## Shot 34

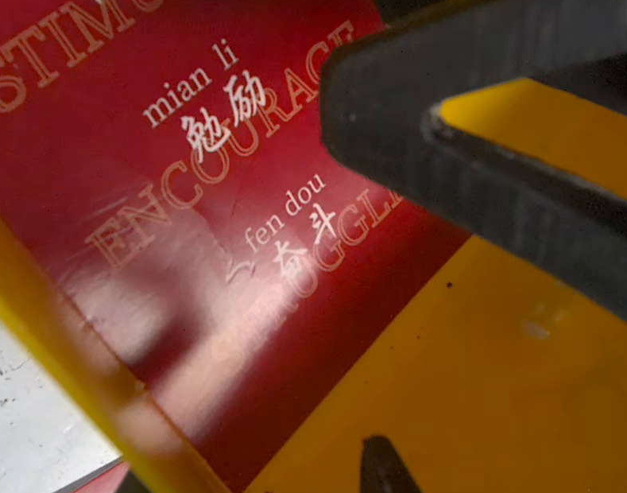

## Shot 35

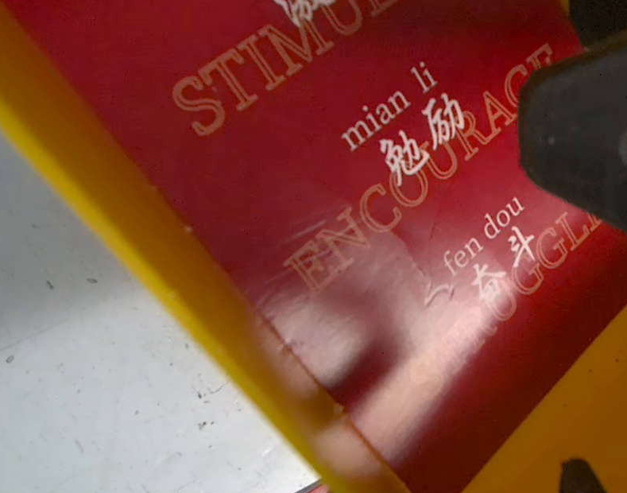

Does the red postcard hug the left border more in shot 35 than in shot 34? no
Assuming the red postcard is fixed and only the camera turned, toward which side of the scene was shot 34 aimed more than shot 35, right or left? right
